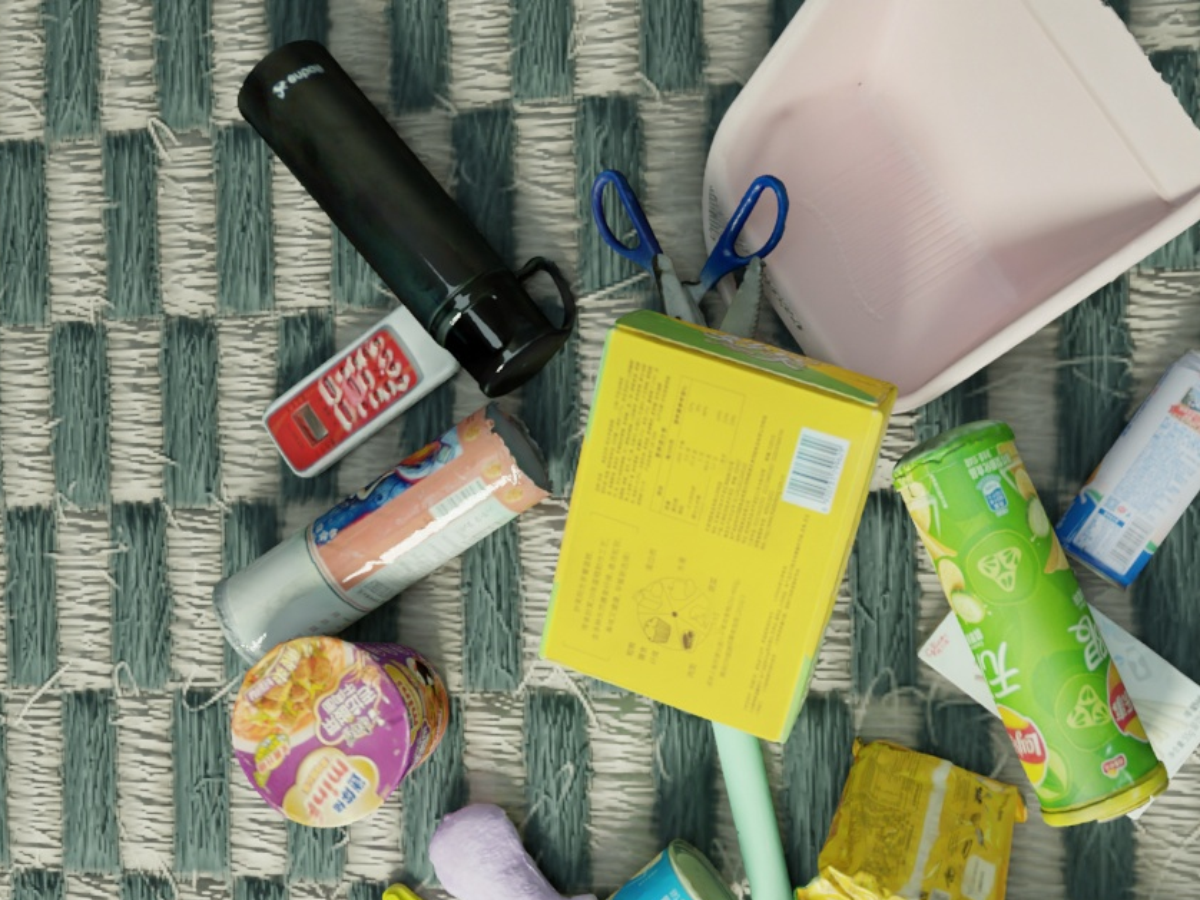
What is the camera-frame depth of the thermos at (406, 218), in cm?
81.8
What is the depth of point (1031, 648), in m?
0.682
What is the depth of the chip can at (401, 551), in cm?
81.7
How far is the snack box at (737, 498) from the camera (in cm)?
74.9
